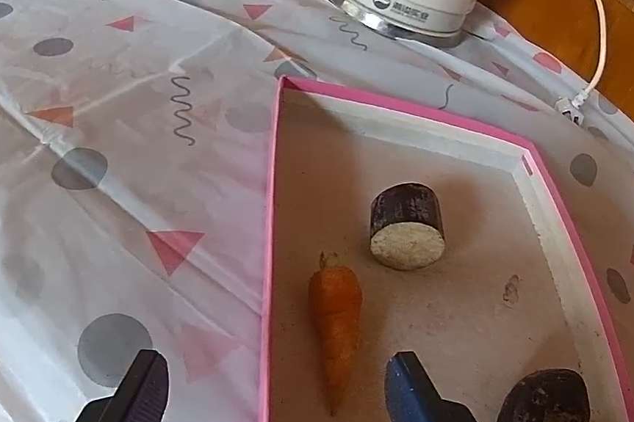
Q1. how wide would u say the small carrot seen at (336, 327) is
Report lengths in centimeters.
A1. Around 1.8 centimeters.

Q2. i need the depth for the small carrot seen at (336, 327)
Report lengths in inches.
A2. Around 7.0 inches.

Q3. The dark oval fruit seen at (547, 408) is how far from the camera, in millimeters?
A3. Around 158 millimeters.

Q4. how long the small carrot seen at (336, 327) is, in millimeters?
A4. Around 55 millimeters.

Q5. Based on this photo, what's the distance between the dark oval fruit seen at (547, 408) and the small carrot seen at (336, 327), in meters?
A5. Around 0.101 meters.

